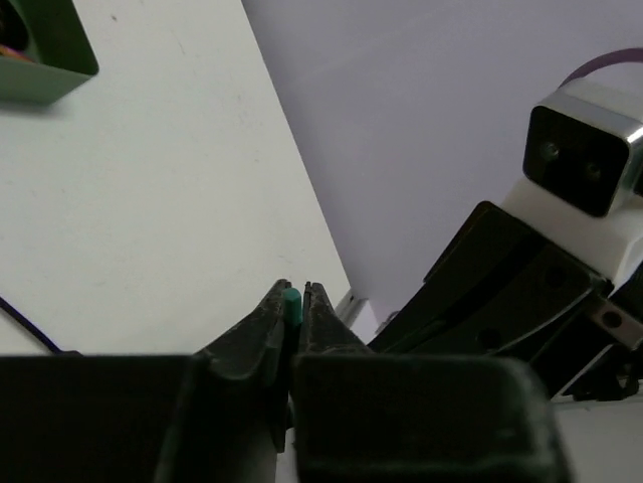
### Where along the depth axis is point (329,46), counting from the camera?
Depth: 0.797 m.

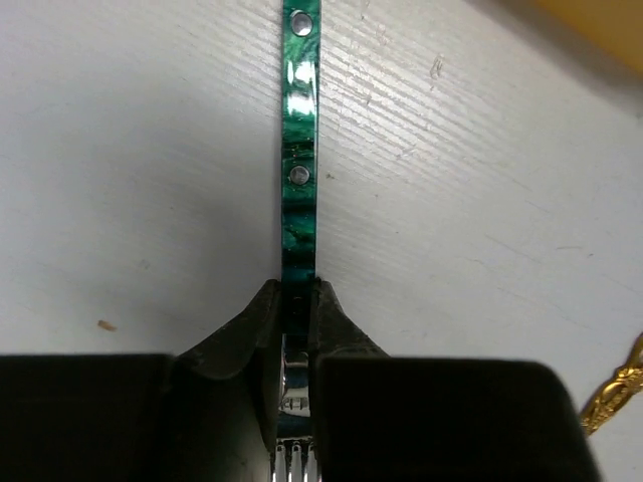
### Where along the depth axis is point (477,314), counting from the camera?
Depth: 0.162 m.

